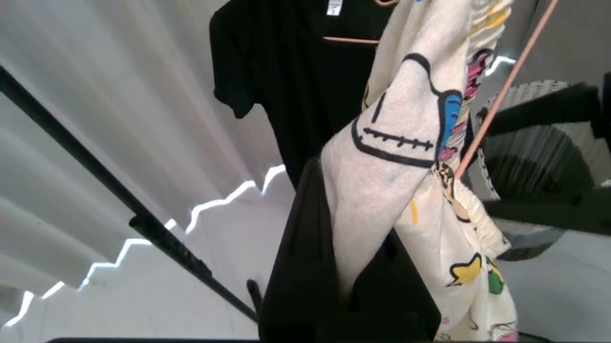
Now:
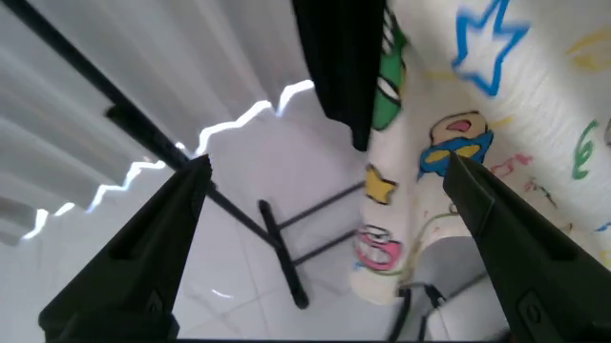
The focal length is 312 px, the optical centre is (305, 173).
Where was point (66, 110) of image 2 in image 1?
[71, 198]
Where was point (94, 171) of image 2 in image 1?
[90, 250]
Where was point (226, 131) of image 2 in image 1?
[215, 208]
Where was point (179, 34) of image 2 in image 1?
[177, 131]
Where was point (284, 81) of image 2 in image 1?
[267, 163]
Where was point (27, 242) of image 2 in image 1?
[8, 330]
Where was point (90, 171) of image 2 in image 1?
[86, 250]
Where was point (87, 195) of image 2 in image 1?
[79, 274]
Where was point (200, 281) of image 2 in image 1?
out of view
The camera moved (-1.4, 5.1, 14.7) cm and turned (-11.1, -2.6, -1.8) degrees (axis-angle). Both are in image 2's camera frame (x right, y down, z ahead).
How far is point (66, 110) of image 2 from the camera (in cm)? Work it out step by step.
In image 1: (71, 198)
Lens distortion: small
Without the rotation = (71, 198) rotated by (11.1, 2.6, 1.8) degrees = (92, 131)
Parallax in x = 92 - 66 = 26 px
Pixels from centre = 92 - 305 = -213 px
Depth = (focal length * move right - pixels from centre * move ahead) / parallax = (312 * (-1.4) - (-213) * 14.7) / 26 = (-436.8 - (-3131.1)) / 26 = 2694.3 / 26 = 103.6 cm
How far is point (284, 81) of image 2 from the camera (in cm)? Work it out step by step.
In image 1: (267, 163)
Lens distortion: small
Without the rotation = (267, 163) rotated by (11.1, 2.6, 1.8) degrees = (282, 101)
Parallax in y = 101 - 81 = 20 px
Pixels from centre = 101 - 173 = -72 px
Depth = (focal length * move down - pixels from centre * move ahead) / parallax = (312 * 5.1 - (-72) * 14.7) / 20 = (1591.2 - (-1058.4)) / 20 = 2649.6 / 20 = 132.5 cm
